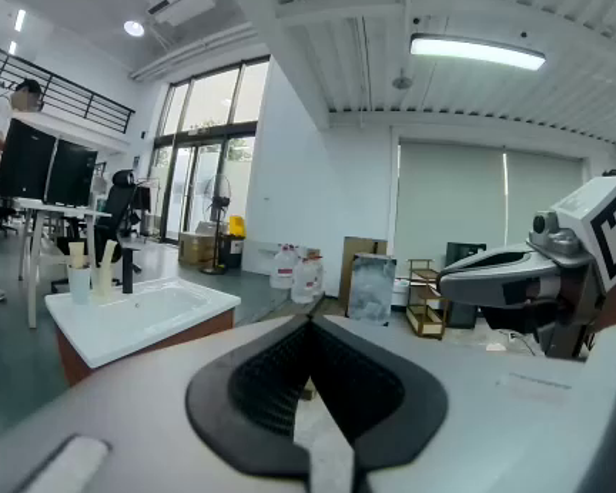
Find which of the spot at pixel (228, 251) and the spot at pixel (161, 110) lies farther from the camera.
The spot at pixel (161, 110) is the more distant one.
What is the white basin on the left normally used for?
It is normally used for washing things, such as hands.
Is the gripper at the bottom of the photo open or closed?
Its finger tips look closed together.
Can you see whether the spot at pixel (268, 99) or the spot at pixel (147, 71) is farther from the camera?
I'd go with the spot at pixel (147, 71).
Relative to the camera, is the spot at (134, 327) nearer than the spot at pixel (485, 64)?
Yes.
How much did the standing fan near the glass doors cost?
Can't tell from the photo.
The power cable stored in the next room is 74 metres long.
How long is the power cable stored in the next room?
74 metres
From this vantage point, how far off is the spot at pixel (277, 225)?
Somewhere near 11.0ft.
